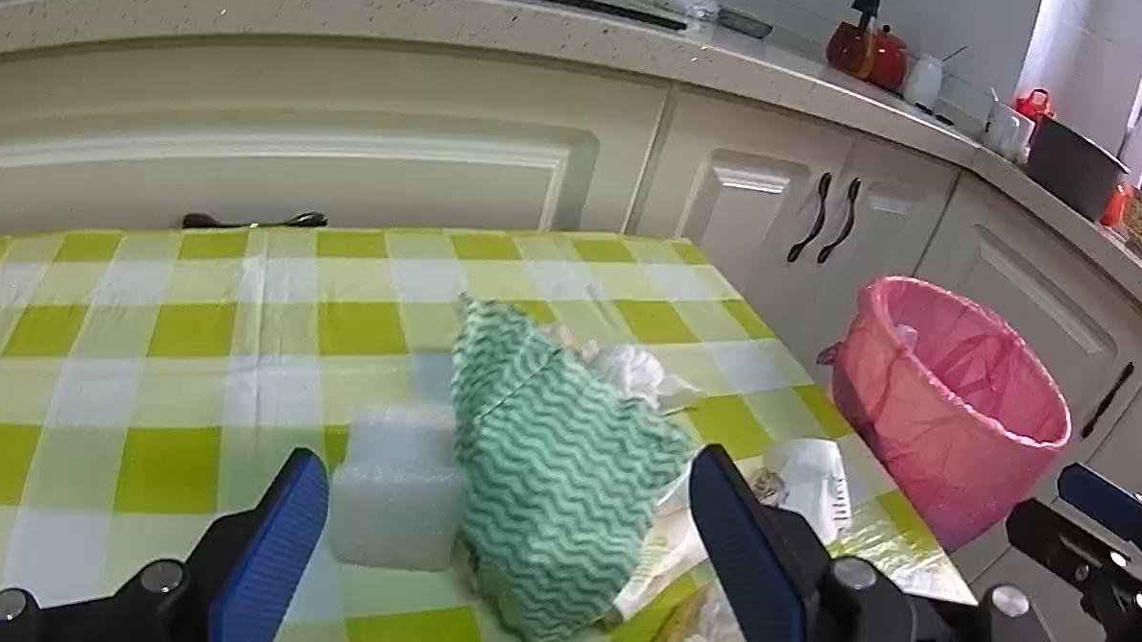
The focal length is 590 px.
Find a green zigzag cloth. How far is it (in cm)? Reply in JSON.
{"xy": [569, 464], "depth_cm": 22.2}
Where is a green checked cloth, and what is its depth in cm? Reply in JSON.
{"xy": [35, 413], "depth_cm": 25.8}
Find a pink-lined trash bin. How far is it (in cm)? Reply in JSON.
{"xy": [937, 383], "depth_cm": 33.4}
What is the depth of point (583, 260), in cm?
52.0
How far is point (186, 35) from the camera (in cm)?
34.9
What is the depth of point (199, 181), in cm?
44.6
